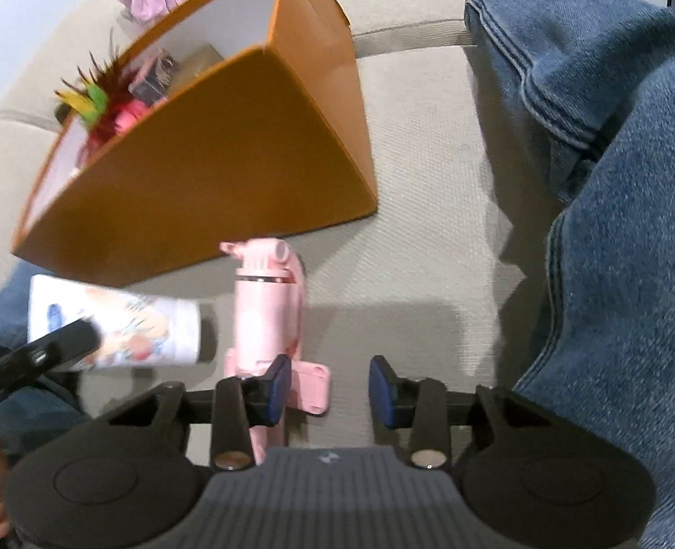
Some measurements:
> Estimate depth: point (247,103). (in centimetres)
11.9cm
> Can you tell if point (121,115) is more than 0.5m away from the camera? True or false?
False
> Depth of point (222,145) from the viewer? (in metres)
0.139m
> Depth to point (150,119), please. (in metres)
0.115m
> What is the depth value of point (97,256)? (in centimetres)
21.4cm
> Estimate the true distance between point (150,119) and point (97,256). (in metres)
0.155m
